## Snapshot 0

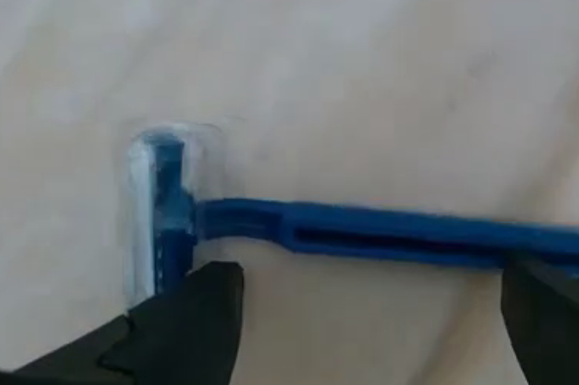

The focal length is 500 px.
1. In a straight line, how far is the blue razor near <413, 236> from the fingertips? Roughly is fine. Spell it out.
Twelve millimetres
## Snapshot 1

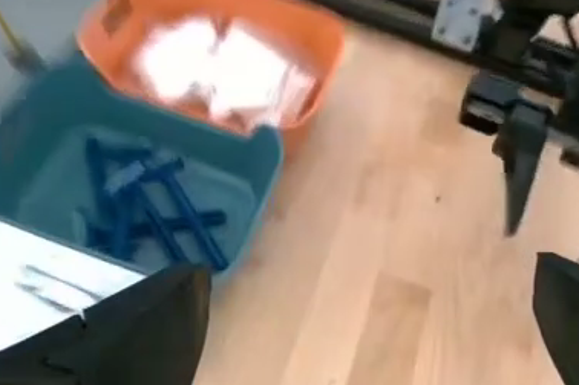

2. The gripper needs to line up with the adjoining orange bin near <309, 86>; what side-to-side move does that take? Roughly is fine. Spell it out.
Left by twenty-five millimetres
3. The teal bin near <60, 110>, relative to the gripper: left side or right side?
Left
